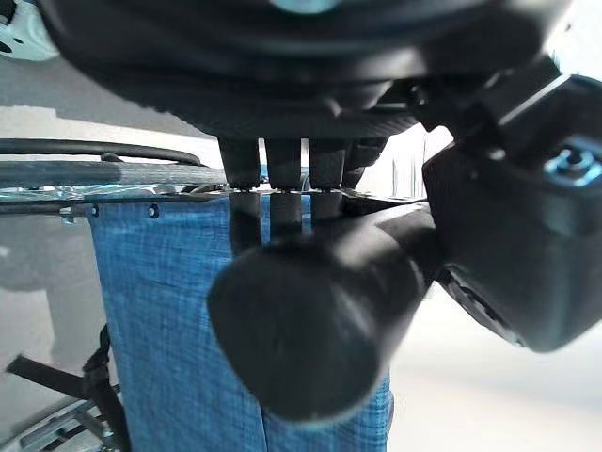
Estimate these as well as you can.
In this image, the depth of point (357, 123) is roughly 0.070 m.
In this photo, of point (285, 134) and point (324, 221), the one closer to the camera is point (285, 134).
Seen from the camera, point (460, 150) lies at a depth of 0.060 m.
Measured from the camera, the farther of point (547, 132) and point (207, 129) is point (207, 129).
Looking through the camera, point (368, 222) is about 0.066 m away.
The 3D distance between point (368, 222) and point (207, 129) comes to 0.048 m.
